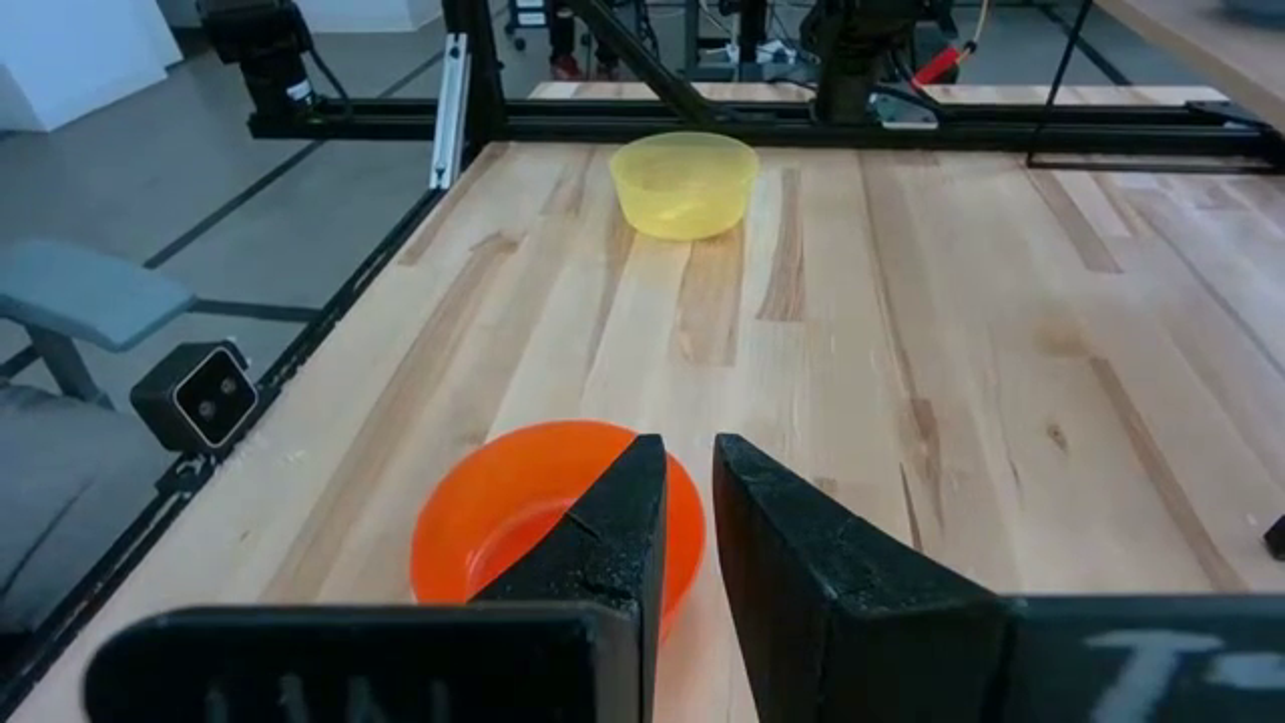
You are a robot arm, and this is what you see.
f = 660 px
How wide is the yellow bowl at <685, 173> from the gripper's point of view? Round it. 0.10m
Which is farther out, the yellow bowl at <685, 173> or the orange bowl at <506, 493>? the yellow bowl
Kindly provide the distance between the orange bowl at <506, 493> and the yellow bowl at <685, 173>. Round it. 0.35m
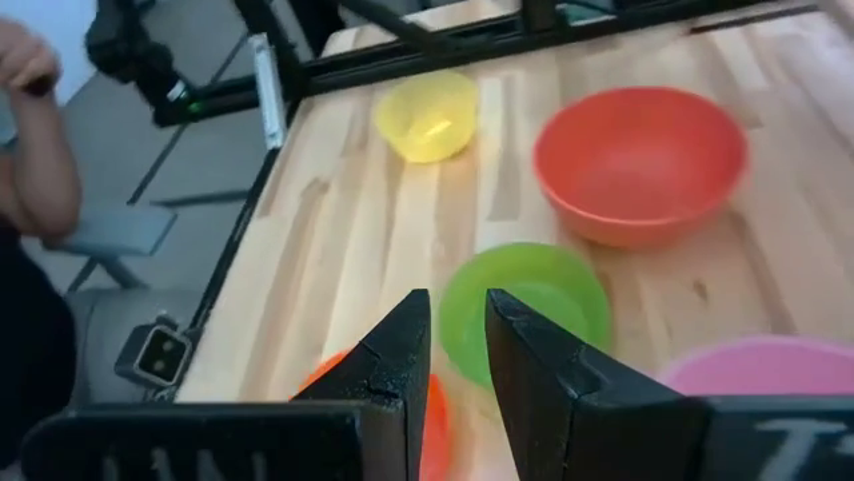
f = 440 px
How wide is the orange bowl at <642, 148> from the gripper's point of view? Round it. 0.15m
Which is farther out, the yellow bowl at <424, 114> or the green bowl at <538, 271>? the yellow bowl
Kindly provide the distance between the yellow bowl at <424, 114> and the green bowl at <538, 271>. Round it. 0.26m
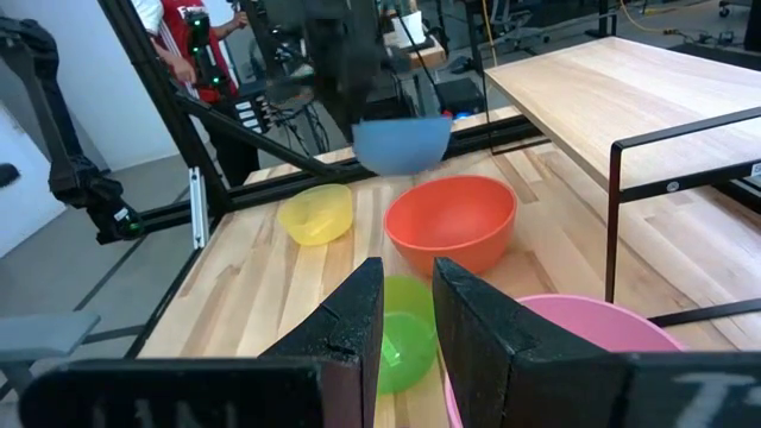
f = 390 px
Which is farther out, the green bowl at <408, 350> or the orange bowl at <450, 219>? the orange bowl
Kindly provide the distance between the green bowl at <408, 350> and the pink bowl at <592, 319>. Round it. 0.17m
